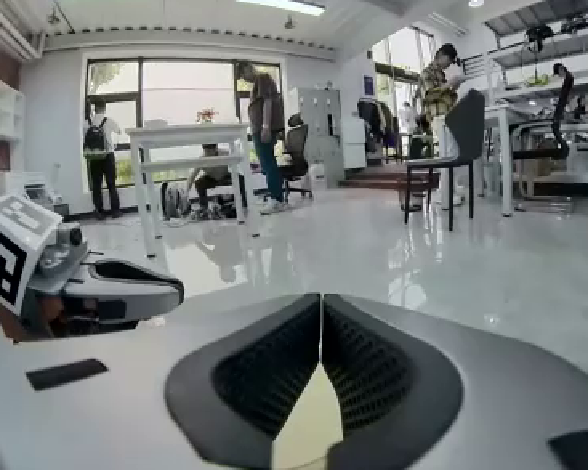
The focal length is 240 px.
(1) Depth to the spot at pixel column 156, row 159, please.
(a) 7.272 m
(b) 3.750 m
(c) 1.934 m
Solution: (b)
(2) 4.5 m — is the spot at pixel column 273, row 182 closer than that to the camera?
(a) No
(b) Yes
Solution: (b)
